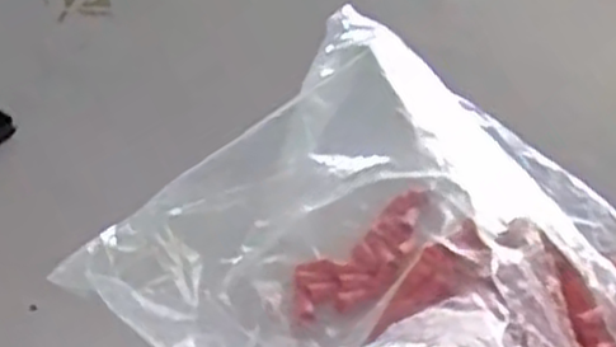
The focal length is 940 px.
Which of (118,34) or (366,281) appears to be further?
(118,34)

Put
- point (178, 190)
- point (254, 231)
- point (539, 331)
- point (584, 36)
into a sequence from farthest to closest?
point (584, 36), point (254, 231), point (178, 190), point (539, 331)

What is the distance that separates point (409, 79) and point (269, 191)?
4.28 inches

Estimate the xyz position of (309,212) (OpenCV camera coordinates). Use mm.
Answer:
(0, 26, 618)

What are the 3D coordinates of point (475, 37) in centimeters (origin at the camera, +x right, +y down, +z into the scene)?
(16.3, -13.3, 96.2)

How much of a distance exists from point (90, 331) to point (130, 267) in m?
0.064

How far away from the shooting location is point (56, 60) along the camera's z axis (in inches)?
31.73

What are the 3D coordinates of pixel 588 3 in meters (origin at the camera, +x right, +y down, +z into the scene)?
(0.273, -0.165, 0.973)

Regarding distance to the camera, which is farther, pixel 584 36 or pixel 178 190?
pixel 584 36

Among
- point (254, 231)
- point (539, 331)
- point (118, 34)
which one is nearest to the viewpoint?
point (539, 331)

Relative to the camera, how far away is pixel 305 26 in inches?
34.99

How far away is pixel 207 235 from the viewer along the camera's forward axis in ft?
1.922

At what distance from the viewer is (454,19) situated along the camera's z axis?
3.213 feet

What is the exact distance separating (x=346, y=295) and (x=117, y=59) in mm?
344

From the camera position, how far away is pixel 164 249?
0.568m

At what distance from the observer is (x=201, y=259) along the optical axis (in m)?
0.590

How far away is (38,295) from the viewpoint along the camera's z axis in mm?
570

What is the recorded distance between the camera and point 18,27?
2.678 feet

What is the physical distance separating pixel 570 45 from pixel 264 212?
463mm

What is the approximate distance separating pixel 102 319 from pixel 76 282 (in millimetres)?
55

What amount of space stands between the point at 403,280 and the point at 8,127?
312 mm

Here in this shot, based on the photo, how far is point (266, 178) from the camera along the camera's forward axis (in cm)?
58.3

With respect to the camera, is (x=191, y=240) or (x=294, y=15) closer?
(x=191, y=240)
